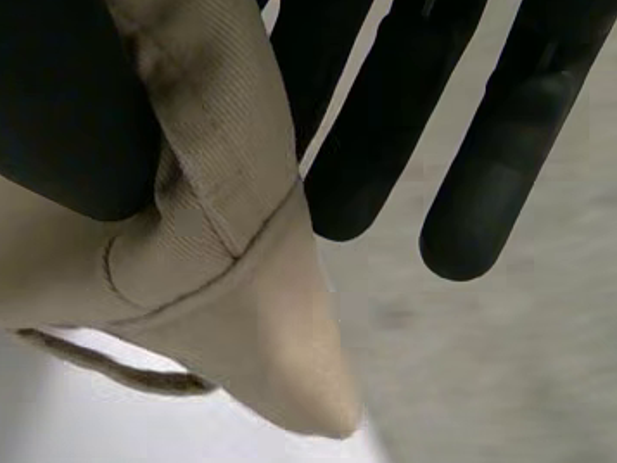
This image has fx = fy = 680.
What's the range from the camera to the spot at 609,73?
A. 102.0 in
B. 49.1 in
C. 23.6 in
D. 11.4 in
C. 23.6 in
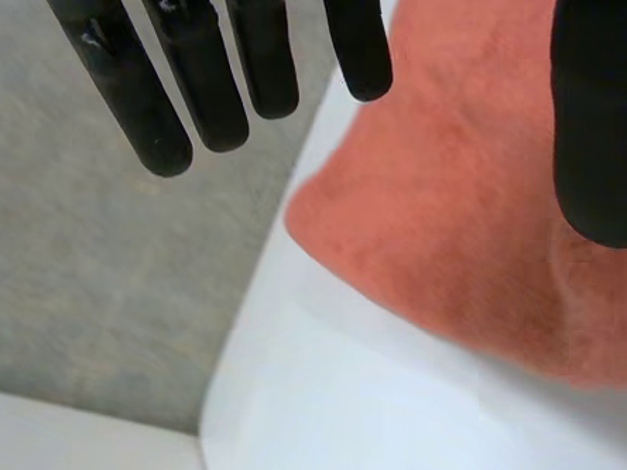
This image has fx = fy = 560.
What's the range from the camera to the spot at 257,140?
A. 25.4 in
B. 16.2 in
A. 25.4 in
